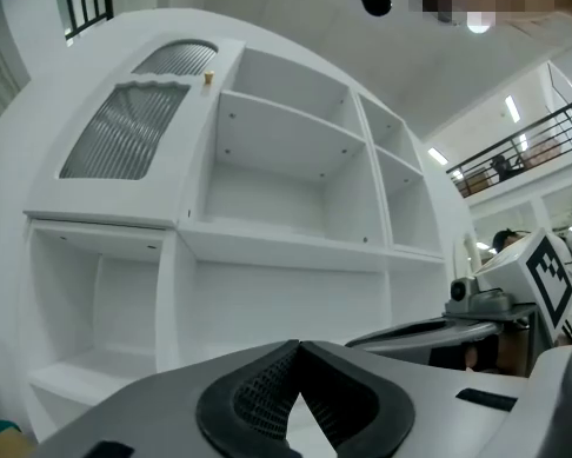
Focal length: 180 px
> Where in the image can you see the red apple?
not in the image
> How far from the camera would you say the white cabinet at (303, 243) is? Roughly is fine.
29 cm
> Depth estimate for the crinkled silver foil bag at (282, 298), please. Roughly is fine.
crinkled silver foil bag not found
